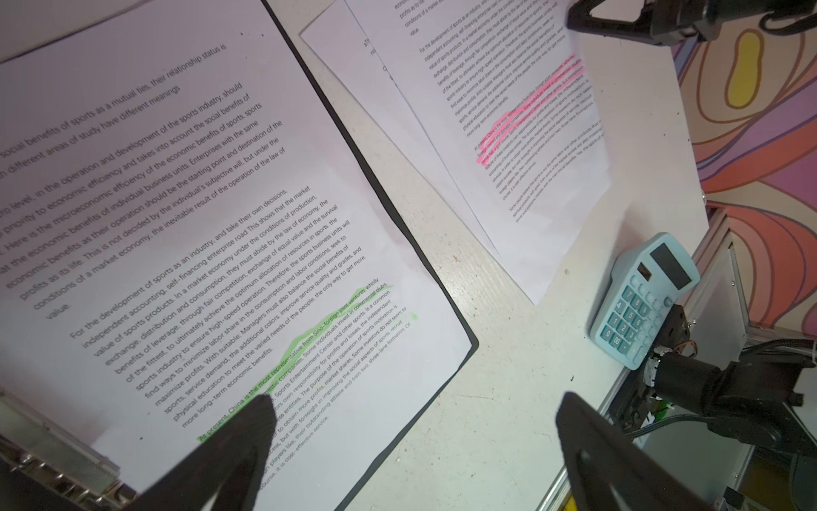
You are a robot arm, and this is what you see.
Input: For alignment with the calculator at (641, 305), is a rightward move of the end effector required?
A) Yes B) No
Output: A) Yes
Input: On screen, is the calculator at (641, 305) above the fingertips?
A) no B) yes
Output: B) yes
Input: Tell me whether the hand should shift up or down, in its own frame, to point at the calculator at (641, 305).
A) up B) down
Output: B) down
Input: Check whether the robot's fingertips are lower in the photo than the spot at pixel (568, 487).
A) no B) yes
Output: A) no
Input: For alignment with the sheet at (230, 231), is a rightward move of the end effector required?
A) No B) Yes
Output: A) No
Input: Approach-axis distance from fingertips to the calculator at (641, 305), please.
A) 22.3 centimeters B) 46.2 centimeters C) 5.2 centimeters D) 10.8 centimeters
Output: A) 22.3 centimeters
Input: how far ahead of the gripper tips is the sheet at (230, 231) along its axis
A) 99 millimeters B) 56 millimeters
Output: A) 99 millimeters
